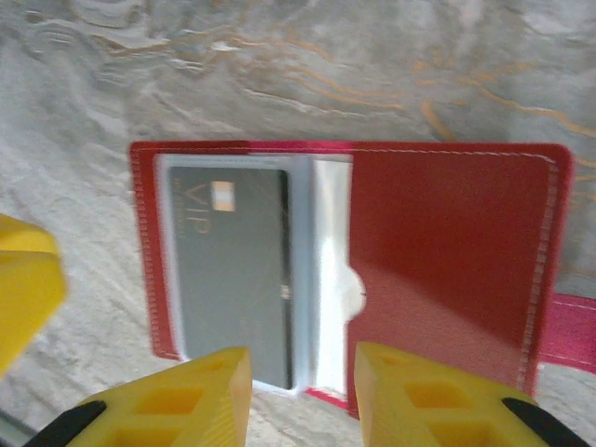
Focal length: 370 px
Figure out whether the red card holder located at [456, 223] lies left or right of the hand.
right
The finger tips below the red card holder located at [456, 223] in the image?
yes
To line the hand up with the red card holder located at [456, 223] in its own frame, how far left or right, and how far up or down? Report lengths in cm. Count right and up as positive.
4.7, 2.5
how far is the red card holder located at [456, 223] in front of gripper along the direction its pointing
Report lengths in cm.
3.0
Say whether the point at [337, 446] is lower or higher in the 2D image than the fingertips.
lower
